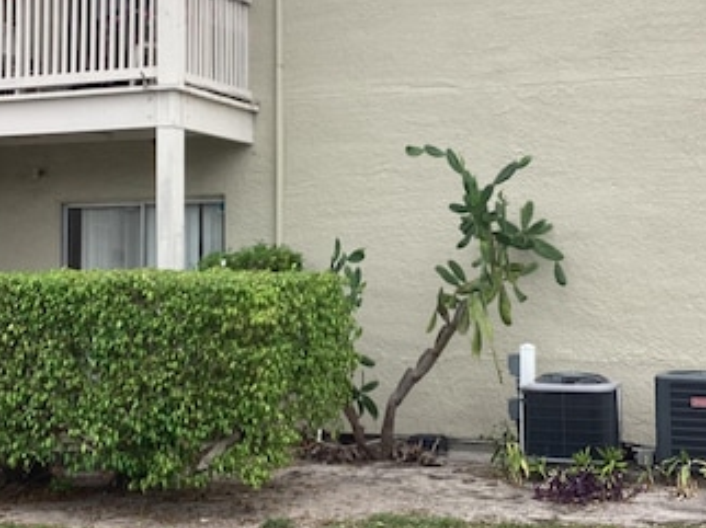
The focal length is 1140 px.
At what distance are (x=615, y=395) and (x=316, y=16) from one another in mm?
4205

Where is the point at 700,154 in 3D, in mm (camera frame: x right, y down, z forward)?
(2735, -866, 9015)

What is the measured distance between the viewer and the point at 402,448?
948cm

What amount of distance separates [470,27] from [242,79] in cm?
209

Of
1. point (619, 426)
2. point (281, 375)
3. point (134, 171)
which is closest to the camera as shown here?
point (281, 375)

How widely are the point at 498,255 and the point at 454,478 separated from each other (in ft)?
5.77

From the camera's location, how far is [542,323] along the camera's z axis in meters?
9.45

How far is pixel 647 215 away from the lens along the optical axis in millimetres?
9164

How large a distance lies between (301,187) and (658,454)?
3.81m

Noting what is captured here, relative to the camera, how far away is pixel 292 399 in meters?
7.61

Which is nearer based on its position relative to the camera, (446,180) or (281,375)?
(281,375)

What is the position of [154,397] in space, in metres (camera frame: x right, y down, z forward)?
(-1.26, 0.85, 7.27)

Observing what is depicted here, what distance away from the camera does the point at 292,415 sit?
24.8 feet

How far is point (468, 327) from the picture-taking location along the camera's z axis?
9133 mm

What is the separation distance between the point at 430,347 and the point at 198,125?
2698 mm

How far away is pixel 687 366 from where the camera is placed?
29.9ft

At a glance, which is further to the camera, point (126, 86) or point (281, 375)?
point (126, 86)

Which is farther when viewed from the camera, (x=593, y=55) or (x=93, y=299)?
(x=593, y=55)

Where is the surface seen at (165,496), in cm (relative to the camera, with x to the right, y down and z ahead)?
(-130, 161, 799)

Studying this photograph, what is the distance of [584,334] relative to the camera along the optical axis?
30.7 ft

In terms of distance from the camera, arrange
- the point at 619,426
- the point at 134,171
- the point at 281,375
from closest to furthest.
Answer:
1. the point at 281,375
2. the point at 619,426
3. the point at 134,171

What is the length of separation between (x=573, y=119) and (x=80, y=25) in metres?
4.18

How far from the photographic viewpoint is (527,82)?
9498 mm
